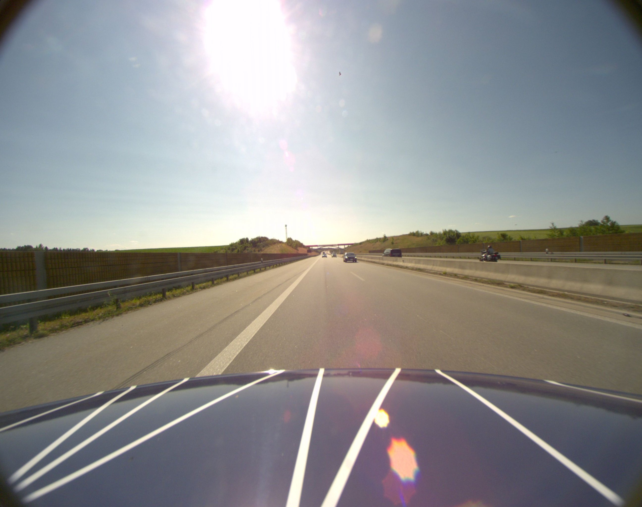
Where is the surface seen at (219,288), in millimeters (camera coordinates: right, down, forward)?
(-5354, 1679, 11728)

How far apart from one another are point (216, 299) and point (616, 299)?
39.6ft

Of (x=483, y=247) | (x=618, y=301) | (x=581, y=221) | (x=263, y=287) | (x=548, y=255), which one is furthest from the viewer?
(x=483, y=247)

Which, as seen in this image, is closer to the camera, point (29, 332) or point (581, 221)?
point (29, 332)

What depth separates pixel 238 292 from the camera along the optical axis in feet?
33.5

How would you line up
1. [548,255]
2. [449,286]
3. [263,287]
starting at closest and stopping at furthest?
[449,286]
[263,287]
[548,255]

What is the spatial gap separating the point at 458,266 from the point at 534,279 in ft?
15.4

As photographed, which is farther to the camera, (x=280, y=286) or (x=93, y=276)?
(x=280, y=286)

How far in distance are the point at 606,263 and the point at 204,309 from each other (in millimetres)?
27260

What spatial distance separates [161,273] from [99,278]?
3.03 metres

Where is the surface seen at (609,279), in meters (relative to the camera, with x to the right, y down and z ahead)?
(7.70, 0.64, 6.05)

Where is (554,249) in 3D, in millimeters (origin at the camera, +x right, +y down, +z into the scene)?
(22945, -605, 22247)

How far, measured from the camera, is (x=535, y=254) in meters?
24.4

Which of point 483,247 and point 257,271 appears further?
point 483,247

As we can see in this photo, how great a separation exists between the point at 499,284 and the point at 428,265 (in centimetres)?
721

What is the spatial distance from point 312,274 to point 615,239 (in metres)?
23.8

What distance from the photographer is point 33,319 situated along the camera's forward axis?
4.73 m

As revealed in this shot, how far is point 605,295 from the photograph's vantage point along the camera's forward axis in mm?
6053

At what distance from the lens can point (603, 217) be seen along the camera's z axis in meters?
22.2

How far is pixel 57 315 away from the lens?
5.13 m

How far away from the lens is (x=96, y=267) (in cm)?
785

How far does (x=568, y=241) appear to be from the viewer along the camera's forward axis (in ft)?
68.9

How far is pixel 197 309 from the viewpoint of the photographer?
725cm
